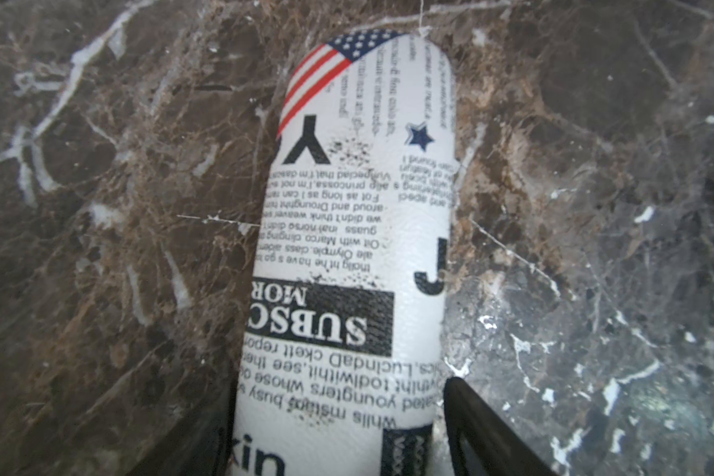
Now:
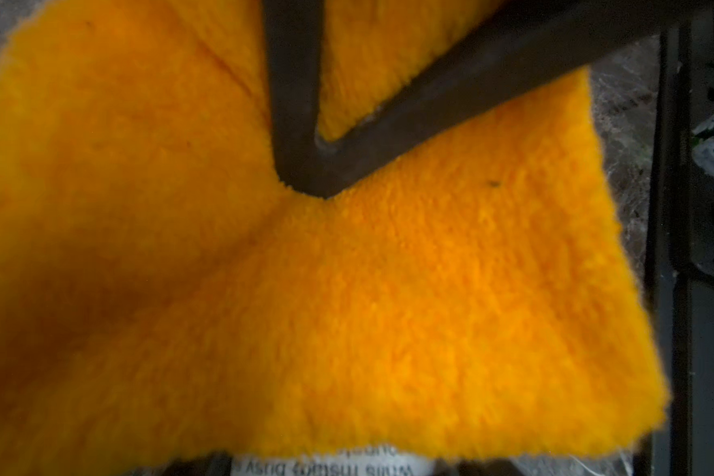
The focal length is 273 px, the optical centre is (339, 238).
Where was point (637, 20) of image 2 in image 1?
moved
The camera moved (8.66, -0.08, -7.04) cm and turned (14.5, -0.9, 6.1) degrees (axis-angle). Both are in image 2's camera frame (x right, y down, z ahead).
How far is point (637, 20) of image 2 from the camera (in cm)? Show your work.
In image 1: it moved, so can't triangulate
Depth by eye ~ 3.3 cm
